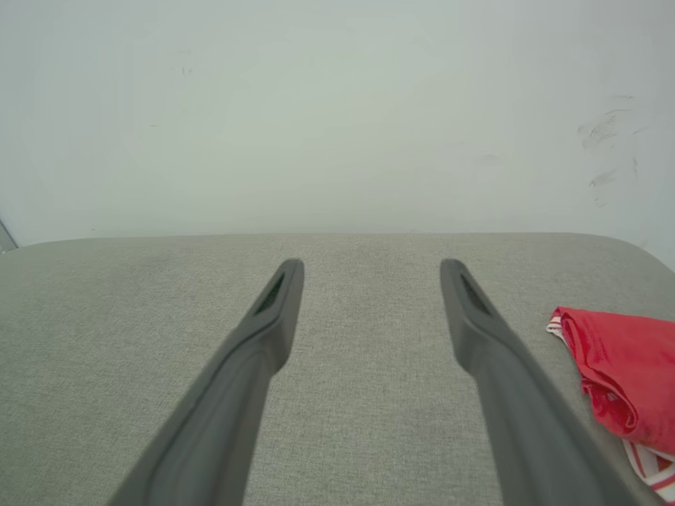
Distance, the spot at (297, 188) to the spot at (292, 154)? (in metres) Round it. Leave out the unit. 0.07
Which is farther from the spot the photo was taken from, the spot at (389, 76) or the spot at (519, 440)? spot at (389, 76)
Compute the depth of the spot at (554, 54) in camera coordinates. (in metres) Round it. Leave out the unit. 0.52
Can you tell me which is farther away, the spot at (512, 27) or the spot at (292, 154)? spot at (292, 154)
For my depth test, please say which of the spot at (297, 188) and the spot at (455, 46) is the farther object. spot at (297, 188)
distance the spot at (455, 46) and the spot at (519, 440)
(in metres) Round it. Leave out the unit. 0.63
